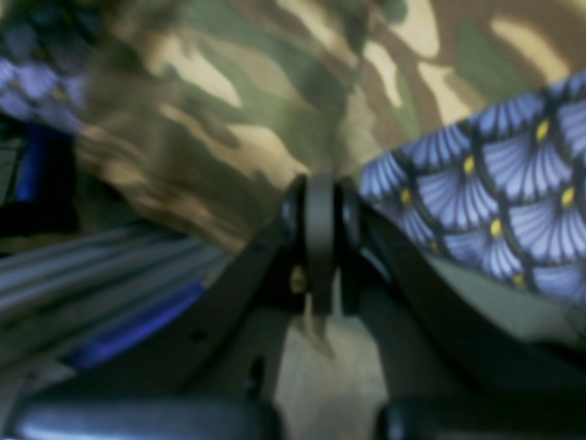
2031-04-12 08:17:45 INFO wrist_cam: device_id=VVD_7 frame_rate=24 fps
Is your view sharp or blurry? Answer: It is rather blurry, especially around the gripper and towards the left side.
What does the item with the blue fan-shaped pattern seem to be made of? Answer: Woven cloth
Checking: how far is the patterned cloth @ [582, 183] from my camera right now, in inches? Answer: 4.4 inches
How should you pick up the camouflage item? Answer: Pinch a fold of it between your fingers and lift slowly so it doesn't drag the other cloth along.
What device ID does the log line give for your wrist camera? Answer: The log line gives the device ID as VVD_7.
